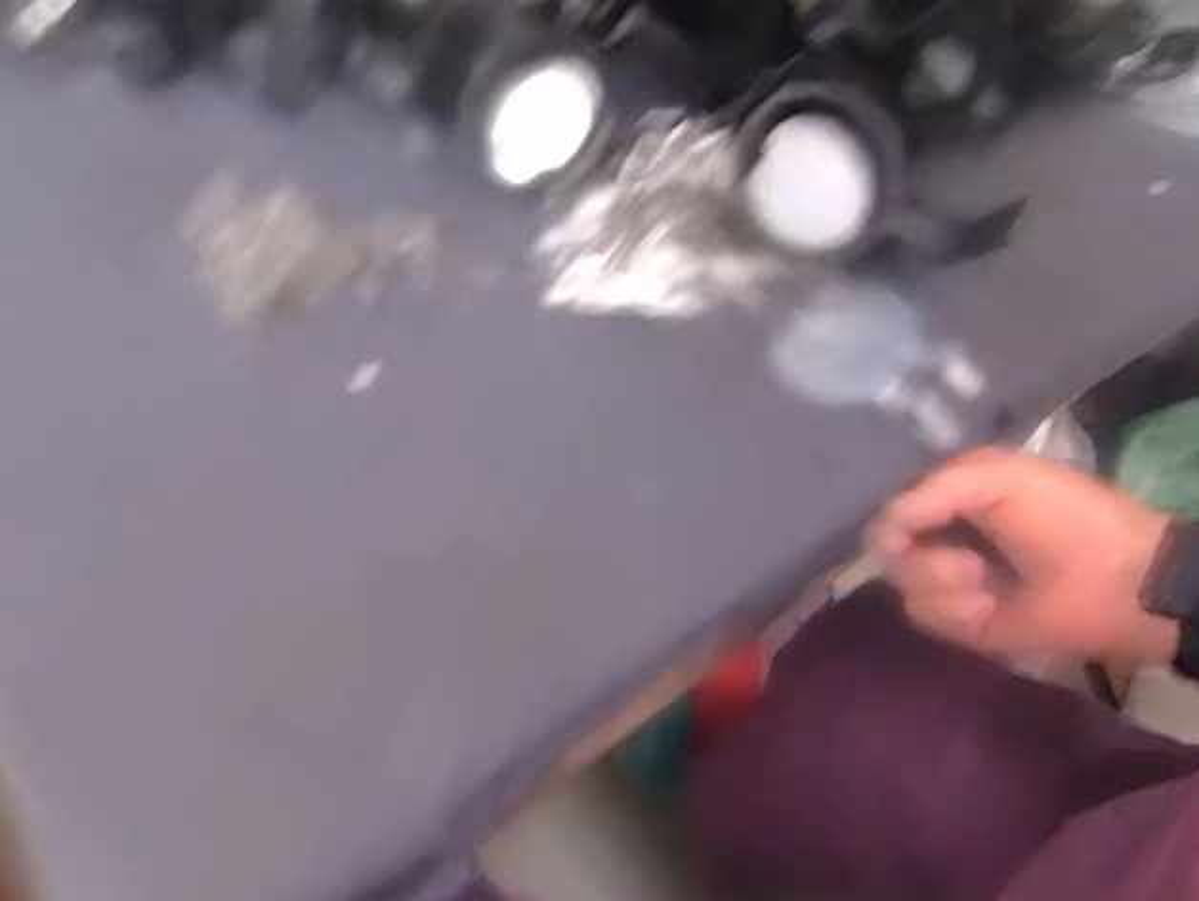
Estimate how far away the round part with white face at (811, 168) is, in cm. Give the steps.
Edge pixels: (821, 79), (821, 256)
True size ≈ 8.0 cm
Size in pixels = 256 − 79 = 177 px
Focal length ≈ 1150 px
Depth = focal length × true size / size in pixels = 1150 × 8.0 / 177 = 52.0 cm
